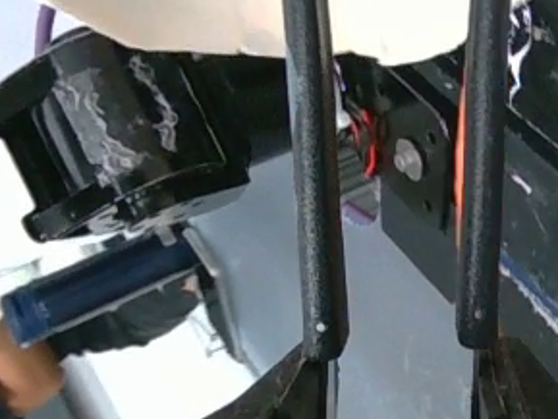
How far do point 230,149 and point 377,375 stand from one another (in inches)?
9.43

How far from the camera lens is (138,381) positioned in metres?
2.435

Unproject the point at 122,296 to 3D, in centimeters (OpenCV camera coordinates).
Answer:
(-15.2, 8.9, 89.1)

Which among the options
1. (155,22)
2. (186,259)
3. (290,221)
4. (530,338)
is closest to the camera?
(155,22)

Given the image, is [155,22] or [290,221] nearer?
[155,22]

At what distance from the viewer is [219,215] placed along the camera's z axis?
767mm

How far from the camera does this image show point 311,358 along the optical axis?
5.12 inches

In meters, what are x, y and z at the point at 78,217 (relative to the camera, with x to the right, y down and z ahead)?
(-0.076, 0.004, 0.353)

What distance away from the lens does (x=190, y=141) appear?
13.94 inches

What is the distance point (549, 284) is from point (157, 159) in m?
0.164

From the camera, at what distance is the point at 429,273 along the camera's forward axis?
0.419 metres

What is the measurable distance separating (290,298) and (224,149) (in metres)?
0.321

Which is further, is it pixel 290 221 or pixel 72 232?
pixel 290 221

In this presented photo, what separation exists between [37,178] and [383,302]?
21.3 cm

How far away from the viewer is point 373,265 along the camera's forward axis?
0.483m

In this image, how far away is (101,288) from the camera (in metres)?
0.879

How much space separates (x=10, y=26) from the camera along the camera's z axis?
26.37 inches

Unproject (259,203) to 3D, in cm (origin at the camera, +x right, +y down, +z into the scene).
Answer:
(-1.1, -0.4, 64.3)

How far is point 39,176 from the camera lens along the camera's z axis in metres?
0.362

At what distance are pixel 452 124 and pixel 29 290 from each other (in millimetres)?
614

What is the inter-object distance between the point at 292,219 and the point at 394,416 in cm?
15.2

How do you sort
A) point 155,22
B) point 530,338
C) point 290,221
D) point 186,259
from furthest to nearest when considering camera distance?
point 186,259 → point 290,221 → point 530,338 → point 155,22

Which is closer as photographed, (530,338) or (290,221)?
(530,338)
